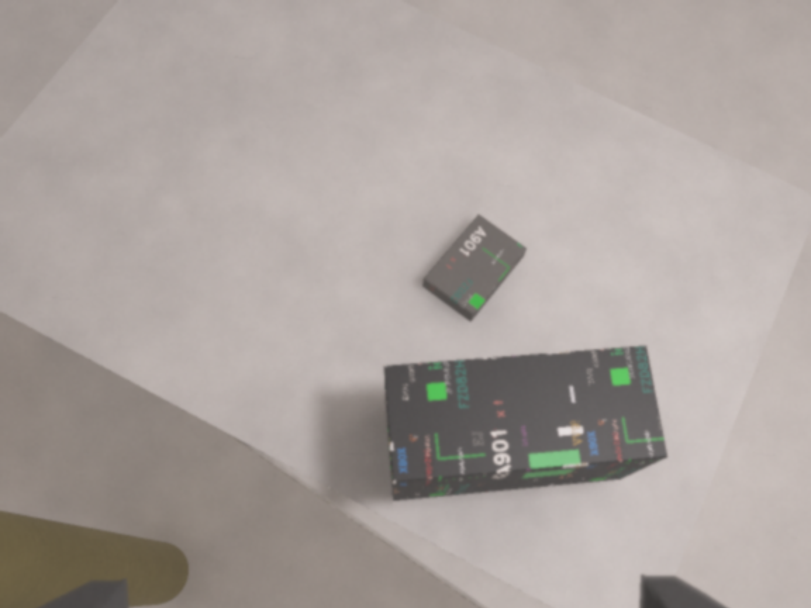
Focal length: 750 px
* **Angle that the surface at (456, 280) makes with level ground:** 0°
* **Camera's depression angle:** 69°
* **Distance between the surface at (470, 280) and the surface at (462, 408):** 5 in
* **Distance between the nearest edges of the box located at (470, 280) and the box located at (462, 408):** 2 in
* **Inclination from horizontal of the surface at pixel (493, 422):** 0°
